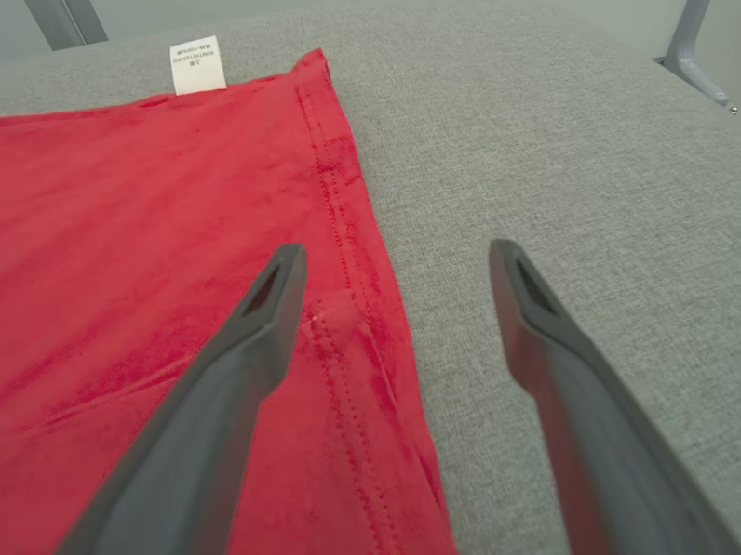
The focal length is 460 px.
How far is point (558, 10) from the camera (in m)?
0.362
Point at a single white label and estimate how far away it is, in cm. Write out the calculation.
Pixel: (196, 65)
Endpoints: (171, 70), (222, 61)
Apparent size = √((222 − 171)² + (70 − 61)²) = 52 px
True size ≈ 2.7 cm
Depth = focal length × true size ÷ apparent size = 460 × 2.7 ÷ 52 = 23.9 cm
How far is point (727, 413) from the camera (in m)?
0.139
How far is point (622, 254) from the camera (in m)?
0.178
